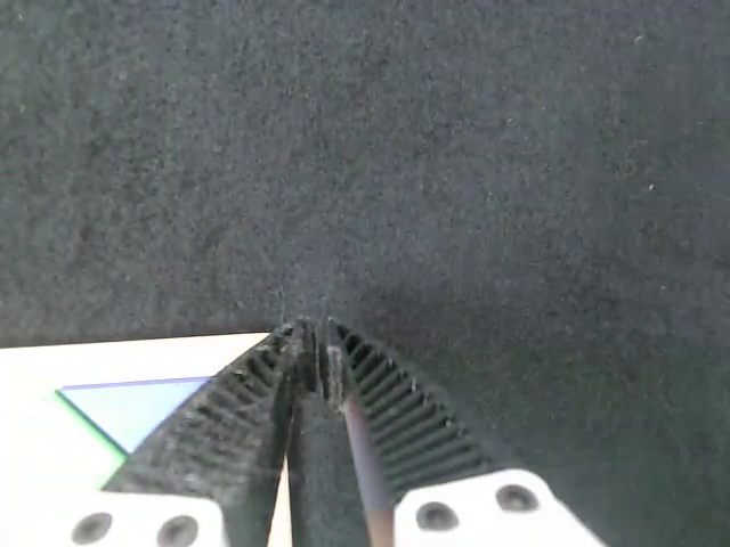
(1) what is distance of the spot at pixel (256, 294) to the camera
[cm] Round it. Reply in plain English.
Solution: Roughly 15 cm from the viewpoint.
(2) Checking: how far is the spot at pixel (634, 342) from my camera right now, in cm? Round it. Reply in plain English.
Solution: Depth: 16 cm.
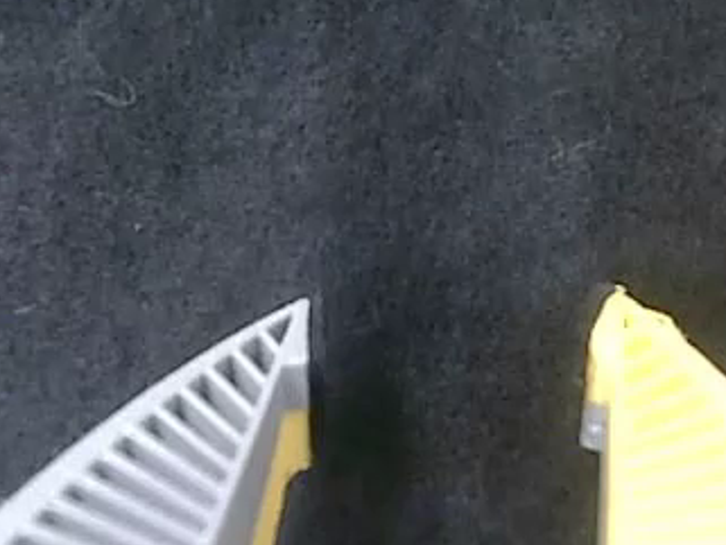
(3) what is distance of the spot at pixel (139, 437) to the camera
[cm] Round it. Reply in plain English.
Solution: Roughly 10 cm from the viewpoint.
(4) Checking: how far is the spot at pixel (121, 80) from my camera right now, in cm? Round it. Reply in plain English.
Solution: Depth: 14 cm.
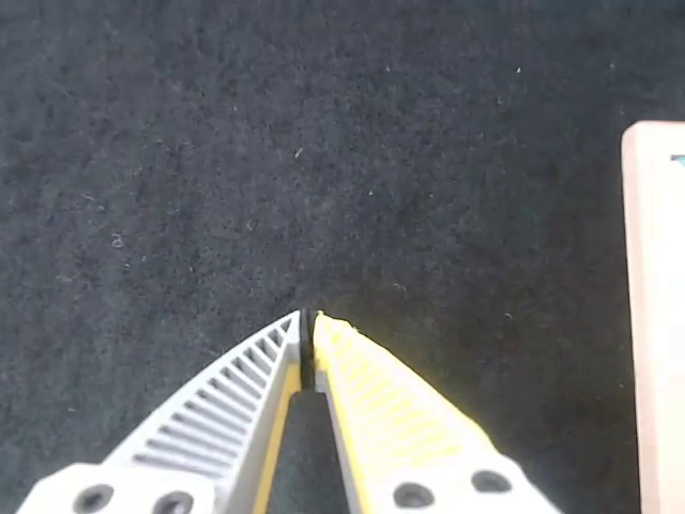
(5) what is distance of the spot at pixel (368, 240) to the camera
[cm] Round it. Reply in plain English.
Solution: Roughly 15 cm from the viewpoint.
(6) Checking: how far is the spot at pixel (261, 107) from my camera right now, in cm? Round it. Reply in plain English.
Solution: Depth: 16 cm.
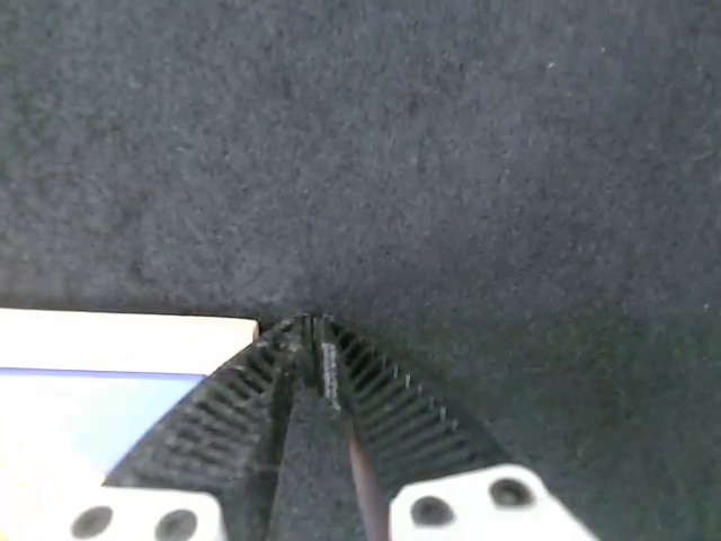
(7) what is distance of the spot at pixel (157, 52) to the camera
[cm] Round it. Reply in plain English.
Solution: Roughly 11 cm from the viewpoint.
(8) Checking: how far is the spot at pixel (473, 479) from my camera right now, in cm? Round it. Reply in plain English.
Solution: Depth: 8 cm.
